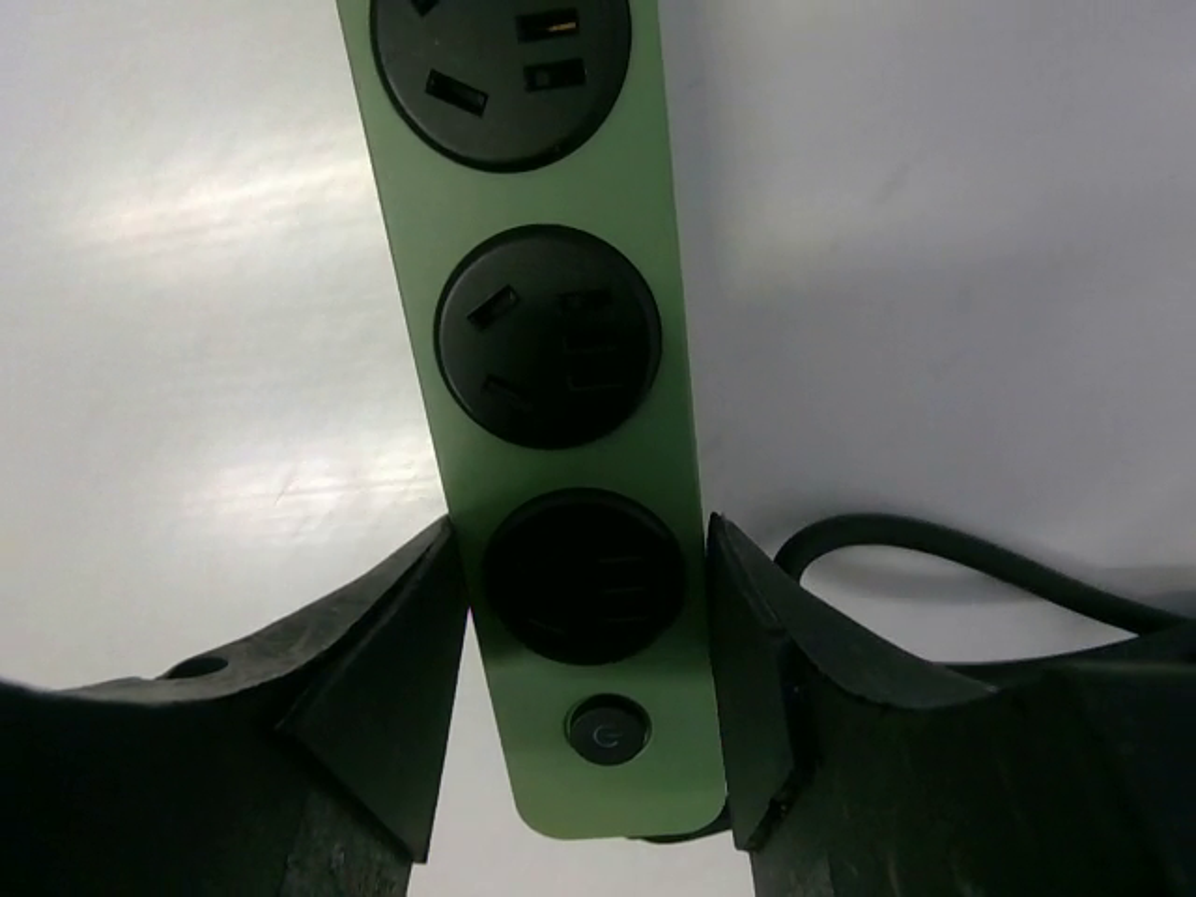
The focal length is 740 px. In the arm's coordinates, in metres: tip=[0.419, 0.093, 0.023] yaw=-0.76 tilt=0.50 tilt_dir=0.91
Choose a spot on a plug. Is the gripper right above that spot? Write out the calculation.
Plug: at (505, 88)
Where the gripper would land: (586, 535)
Gap right in the picture ≈ -0.008 m
Gap up in the picture ≈ 0.081 m
Picture right, in the arm's axes = (cos(yaw), sin(yaw)) = (cos(-0.76), sin(-0.76)) = (0.725, -0.689)
Picture up, in the arm's axes = (-sin(yaw), cos(yaw)) = (0.689, 0.725)
Move = gap right × picture right + gap up × picture up = -0.008 × (0.725, -0.689) + 0.081 × (0.689, 0.725) = (0.050, 0.064) m
Target = tip + move = (0.419, 0.093) + (0.050, 0.064) = (0.469, 0.157) m
Distance to move = √(0.050² + 0.064²) = 0.081 m
Lined up (within 0.02 m)? 0.081 ≥ 0.02, so no
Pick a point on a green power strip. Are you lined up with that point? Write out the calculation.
Green power strip: at (608, 191)
Where the gripper would land: (586, 535)
Gap right in the picture ≈ 0.006 m
Gap up in the picture ≈ 0.066 m
Picture right, in the arm's axes = (cos(yaw), sin(yaw)) = (cos(-0.76), sin(-0.76)) = (0.725, -0.689)
Picture up, in the arm's axes = (-sin(yaw), cos(yaw)) = (0.689, 0.725)
Move = gap right × picture right + gap up × picture up = 0.006 × (0.725, -0.689) + 0.066 × (0.689, 0.725) = (0.050, 0.044) m
Target = tip + move = (0.419, 0.093) + (0.050, 0.044) = (0.469, 0.137) m
Distance to move = √(0.050² + 0.044²) = 0.067 m
Lined up (within 0.02 m)? 0.067 ≥ 0.02, so no
